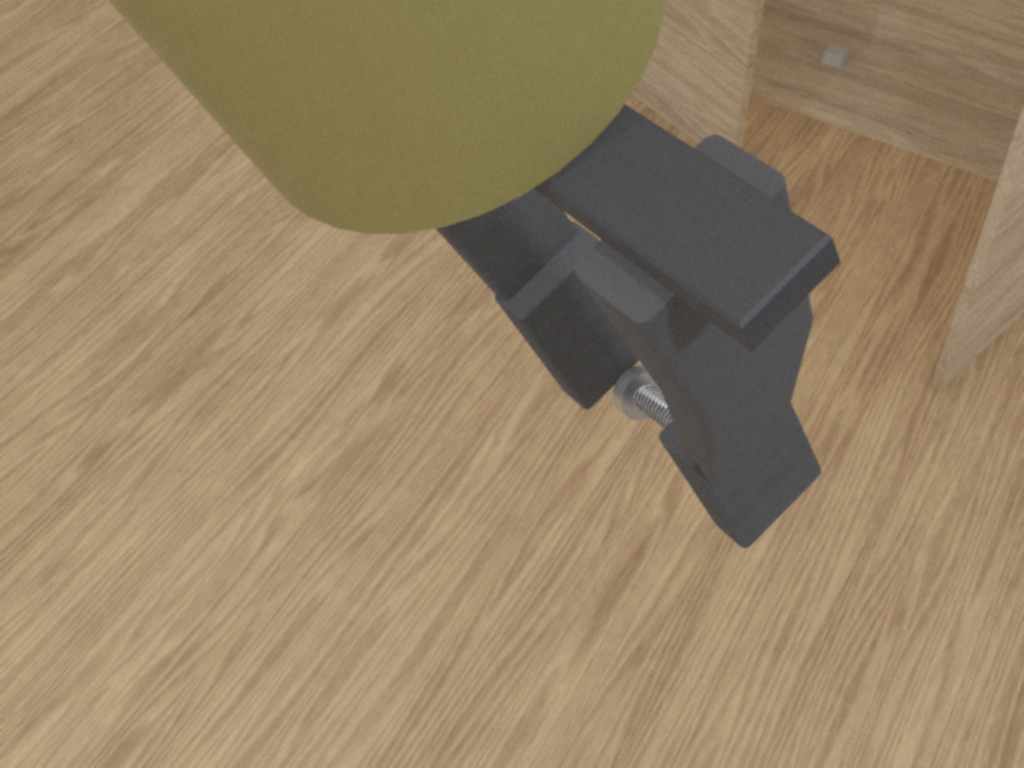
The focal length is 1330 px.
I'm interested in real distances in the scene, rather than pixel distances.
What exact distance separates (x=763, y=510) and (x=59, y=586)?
1225 millimetres

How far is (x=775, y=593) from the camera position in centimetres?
134.5

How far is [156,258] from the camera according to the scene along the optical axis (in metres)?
1.697

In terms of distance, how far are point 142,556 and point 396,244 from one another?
54.6 cm

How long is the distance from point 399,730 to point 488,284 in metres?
1.045

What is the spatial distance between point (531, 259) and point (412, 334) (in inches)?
53.27

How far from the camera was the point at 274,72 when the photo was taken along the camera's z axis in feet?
0.464

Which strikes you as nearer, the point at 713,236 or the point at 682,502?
the point at 713,236

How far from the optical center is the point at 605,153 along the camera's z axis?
161 millimetres

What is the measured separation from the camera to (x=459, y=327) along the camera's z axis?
161.0 centimetres

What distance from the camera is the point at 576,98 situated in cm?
15.6

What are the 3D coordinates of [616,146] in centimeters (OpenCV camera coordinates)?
(1.3, -2.9, 16.1)

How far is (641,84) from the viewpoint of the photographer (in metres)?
1.913

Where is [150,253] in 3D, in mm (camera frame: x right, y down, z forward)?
(-463, -167, 1704)

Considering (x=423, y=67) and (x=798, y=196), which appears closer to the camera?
(x=423, y=67)

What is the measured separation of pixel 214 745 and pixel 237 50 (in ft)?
3.859

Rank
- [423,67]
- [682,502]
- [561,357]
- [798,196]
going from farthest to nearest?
[798,196] → [682,502] → [561,357] → [423,67]

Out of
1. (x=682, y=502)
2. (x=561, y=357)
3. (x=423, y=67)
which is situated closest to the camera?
(x=423, y=67)

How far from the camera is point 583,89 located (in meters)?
0.156

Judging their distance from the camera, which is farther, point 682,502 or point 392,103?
point 682,502

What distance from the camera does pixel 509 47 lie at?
14.5 centimetres

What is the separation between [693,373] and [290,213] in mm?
1635

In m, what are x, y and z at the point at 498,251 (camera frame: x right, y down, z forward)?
(-0.003, -0.025, 0.251)
